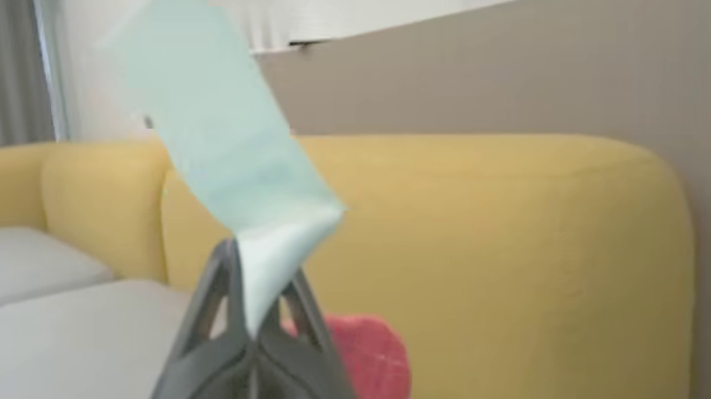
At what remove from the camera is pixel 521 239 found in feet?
2.471

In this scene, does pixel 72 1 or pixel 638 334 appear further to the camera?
pixel 72 1

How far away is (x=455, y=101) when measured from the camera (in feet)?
3.916

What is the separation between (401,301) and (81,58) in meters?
2.405

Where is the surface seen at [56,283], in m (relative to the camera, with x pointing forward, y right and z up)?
(1.503, -0.766, -0.218)

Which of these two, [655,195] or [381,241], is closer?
[655,195]

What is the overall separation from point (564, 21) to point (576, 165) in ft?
1.089

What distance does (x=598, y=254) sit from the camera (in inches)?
29.34

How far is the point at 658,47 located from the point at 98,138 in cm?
239.4

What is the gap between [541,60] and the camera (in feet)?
3.443

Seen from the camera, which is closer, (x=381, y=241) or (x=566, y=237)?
(x=566, y=237)

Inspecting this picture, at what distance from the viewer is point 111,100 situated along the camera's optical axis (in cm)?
247.8

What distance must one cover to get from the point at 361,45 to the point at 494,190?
0.658 meters

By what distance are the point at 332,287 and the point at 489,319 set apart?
30.0cm

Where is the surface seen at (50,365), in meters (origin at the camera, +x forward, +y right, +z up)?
(0.942, -0.493, -0.271)

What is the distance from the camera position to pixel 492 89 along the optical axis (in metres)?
1.126

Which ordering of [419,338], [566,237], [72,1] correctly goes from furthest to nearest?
[72,1], [419,338], [566,237]

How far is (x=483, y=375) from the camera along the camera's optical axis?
2.628ft

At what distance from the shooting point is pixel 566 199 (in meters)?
0.748

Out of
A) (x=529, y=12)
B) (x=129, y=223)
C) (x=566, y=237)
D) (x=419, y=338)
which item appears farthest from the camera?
(x=129, y=223)

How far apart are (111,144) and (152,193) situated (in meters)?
0.469

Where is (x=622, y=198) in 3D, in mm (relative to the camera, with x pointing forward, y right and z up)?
(779, 304, 1)

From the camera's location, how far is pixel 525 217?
2.482 feet
